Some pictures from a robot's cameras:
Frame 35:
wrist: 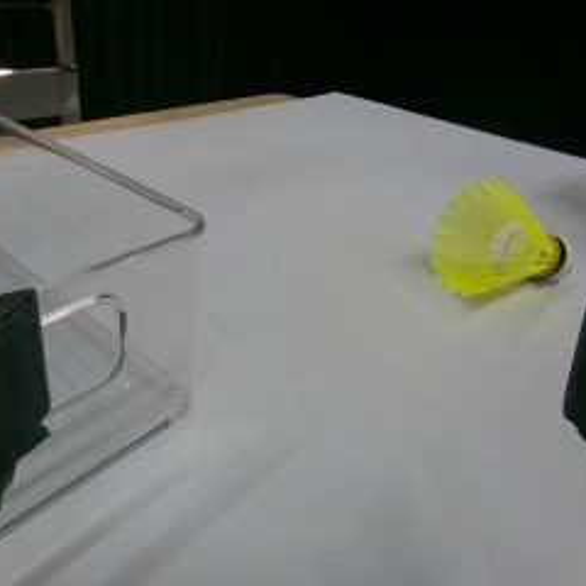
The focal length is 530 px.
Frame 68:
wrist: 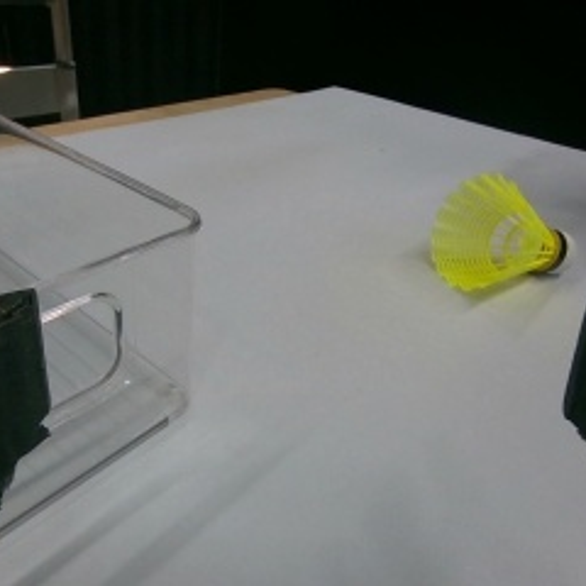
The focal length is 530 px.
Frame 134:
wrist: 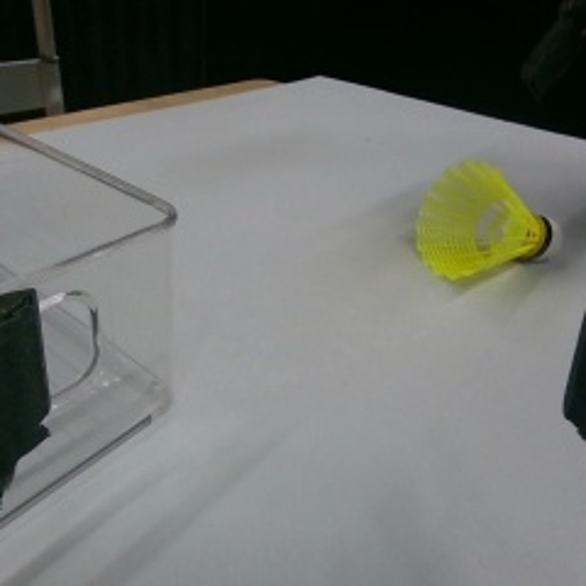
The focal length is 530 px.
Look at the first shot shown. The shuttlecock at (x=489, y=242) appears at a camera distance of 0.29 m.
